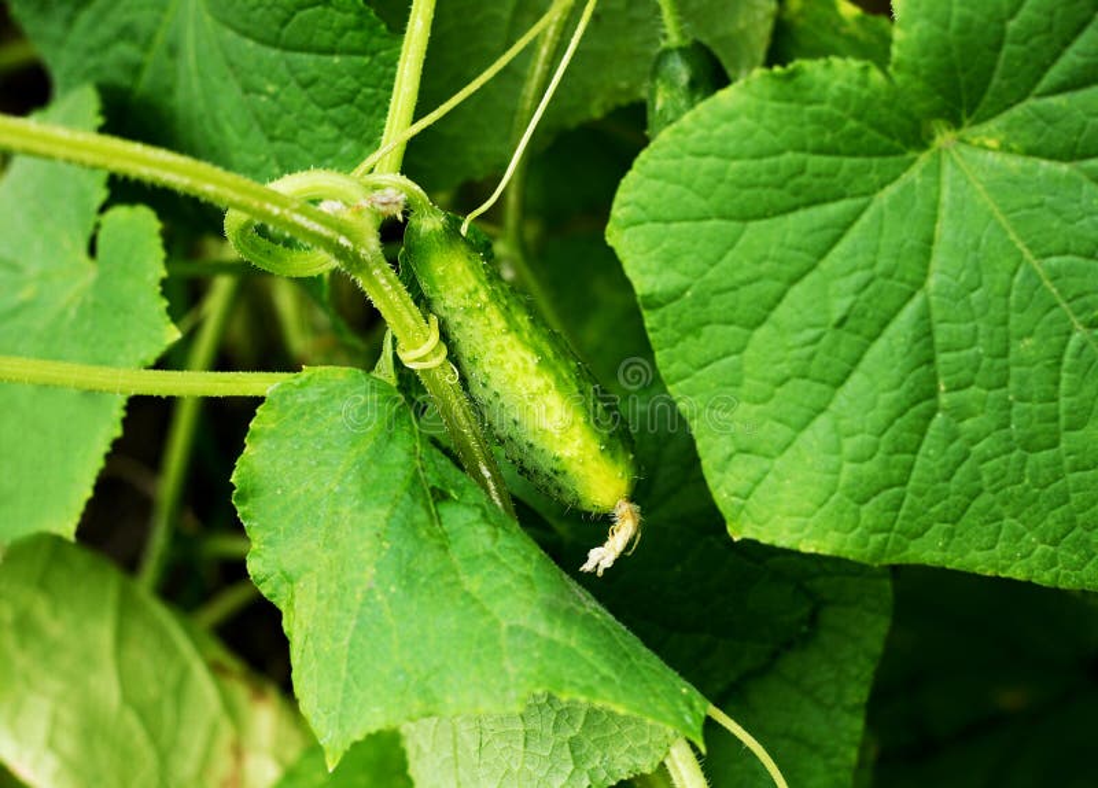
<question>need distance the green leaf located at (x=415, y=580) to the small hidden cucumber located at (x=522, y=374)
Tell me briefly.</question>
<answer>About 5 cm.</answer>
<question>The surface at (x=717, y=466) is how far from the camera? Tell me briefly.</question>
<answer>41 cm from the camera.</answer>
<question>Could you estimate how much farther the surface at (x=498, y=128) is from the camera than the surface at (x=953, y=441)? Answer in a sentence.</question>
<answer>It's 12 cm farther away.</answer>
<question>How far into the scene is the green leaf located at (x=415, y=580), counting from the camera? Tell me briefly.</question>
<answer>About 38 cm from the camera.</answer>
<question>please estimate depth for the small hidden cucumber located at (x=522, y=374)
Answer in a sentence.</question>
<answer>I'd say 41 cm.</answer>
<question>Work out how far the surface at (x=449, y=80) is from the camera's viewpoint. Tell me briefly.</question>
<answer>Roughly 52 cm.</answer>
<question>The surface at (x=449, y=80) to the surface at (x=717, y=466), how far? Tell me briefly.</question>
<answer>17 cm or so.</answer>
